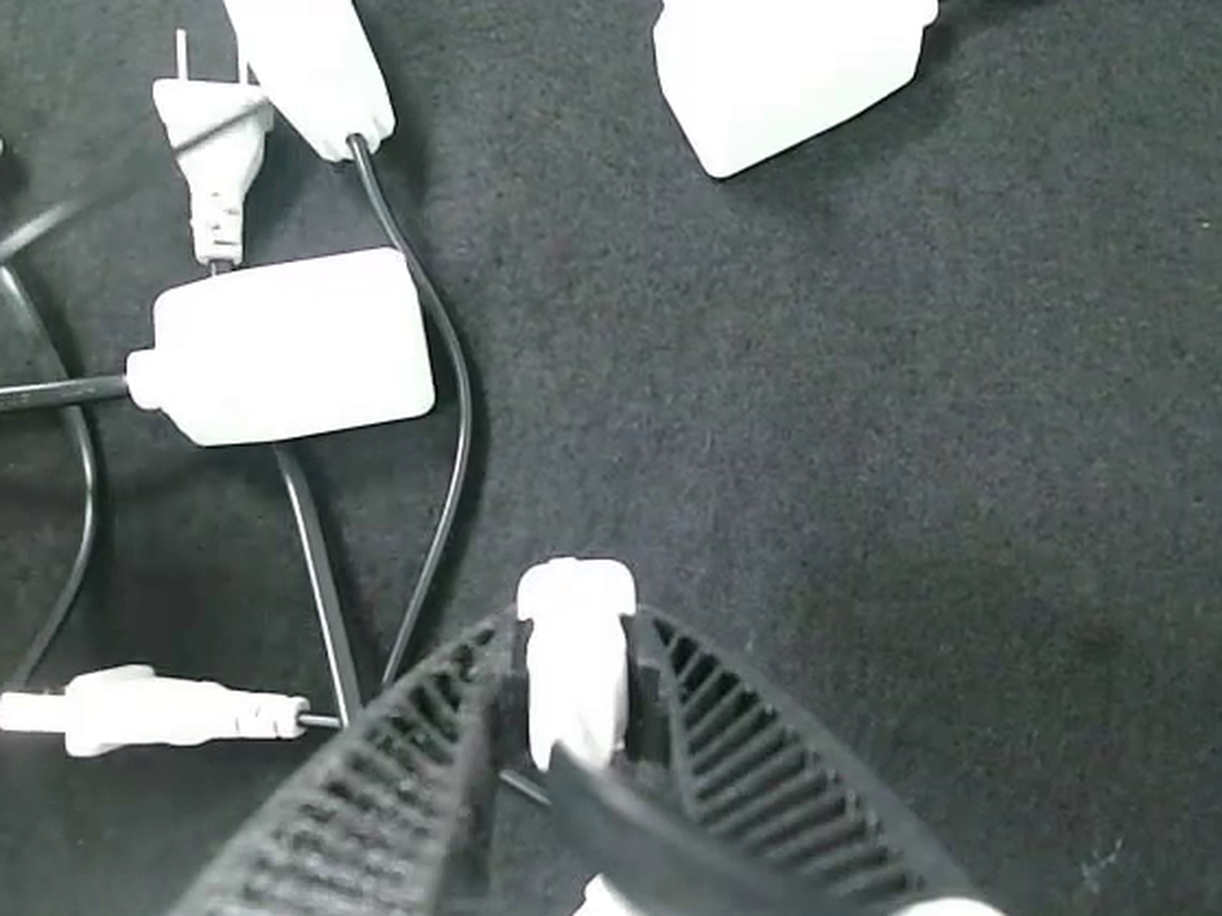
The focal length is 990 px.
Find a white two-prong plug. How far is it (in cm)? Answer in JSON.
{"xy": [578, 648], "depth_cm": 12.3}
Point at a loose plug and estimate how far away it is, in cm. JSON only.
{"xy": [206, 145], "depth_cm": 21.7}
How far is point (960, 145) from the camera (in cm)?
20.5
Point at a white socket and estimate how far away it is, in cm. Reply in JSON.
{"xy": [289, 344], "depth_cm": 18.8}
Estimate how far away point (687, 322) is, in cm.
20.3
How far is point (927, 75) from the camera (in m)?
0.210
